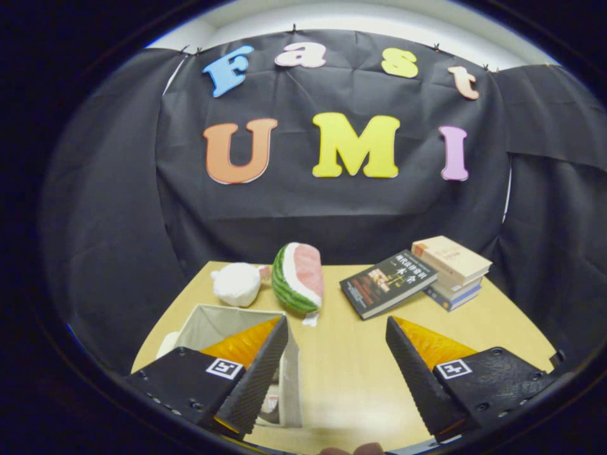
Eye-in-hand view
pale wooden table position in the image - (x=345, y=372)
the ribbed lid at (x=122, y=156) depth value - Not found.
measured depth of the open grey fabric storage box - 377mm.
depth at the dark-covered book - 531mm.
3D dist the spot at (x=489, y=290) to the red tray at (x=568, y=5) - Not visible.
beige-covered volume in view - True.
